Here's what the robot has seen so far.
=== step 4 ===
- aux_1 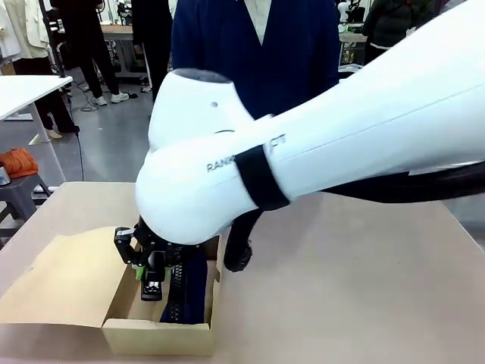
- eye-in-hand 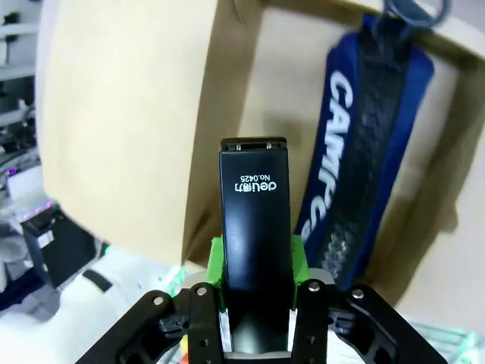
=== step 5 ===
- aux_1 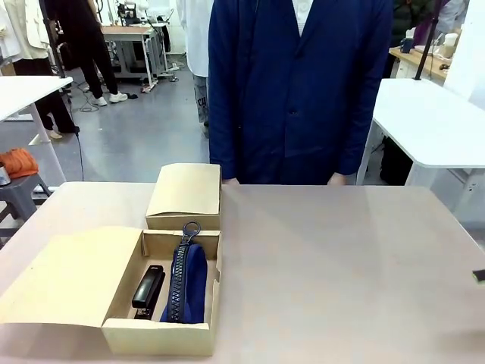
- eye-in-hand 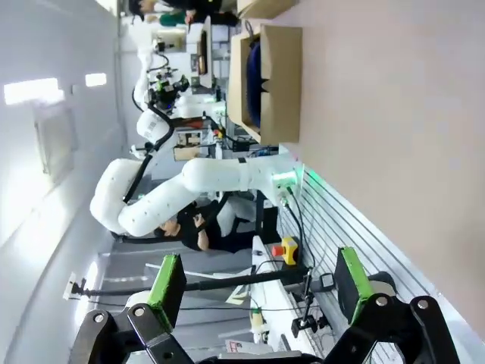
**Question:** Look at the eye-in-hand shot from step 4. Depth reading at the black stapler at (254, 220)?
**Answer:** That's 10.9 cm.

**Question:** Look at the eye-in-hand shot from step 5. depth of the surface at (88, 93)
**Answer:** Roughly 358.7 cm from the viewpoint.

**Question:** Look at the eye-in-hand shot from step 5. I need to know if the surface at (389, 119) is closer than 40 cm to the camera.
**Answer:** Yes

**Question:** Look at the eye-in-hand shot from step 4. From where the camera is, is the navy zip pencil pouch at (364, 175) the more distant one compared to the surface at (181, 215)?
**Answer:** No

